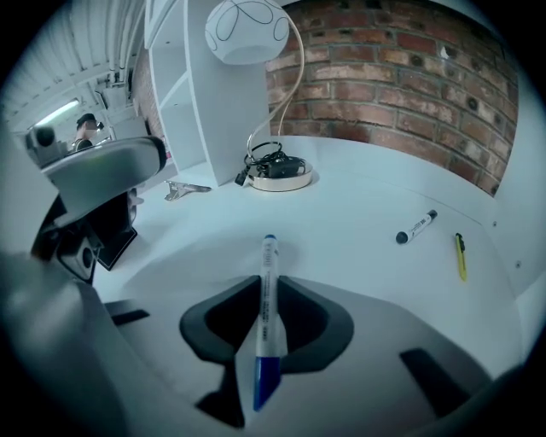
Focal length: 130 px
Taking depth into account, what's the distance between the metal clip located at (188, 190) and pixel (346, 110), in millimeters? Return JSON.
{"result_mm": 467}
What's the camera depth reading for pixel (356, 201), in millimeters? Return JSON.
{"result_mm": 195}
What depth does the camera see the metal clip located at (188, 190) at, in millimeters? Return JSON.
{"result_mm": 275}
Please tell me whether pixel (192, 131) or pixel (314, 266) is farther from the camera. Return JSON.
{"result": "pixel (192, 131)"}
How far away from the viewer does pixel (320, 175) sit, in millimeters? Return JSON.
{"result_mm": 286}
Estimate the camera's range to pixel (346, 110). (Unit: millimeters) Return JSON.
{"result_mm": 269}
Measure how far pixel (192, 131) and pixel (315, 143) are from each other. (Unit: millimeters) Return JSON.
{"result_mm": 436}
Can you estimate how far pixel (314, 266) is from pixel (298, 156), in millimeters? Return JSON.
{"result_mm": 331}
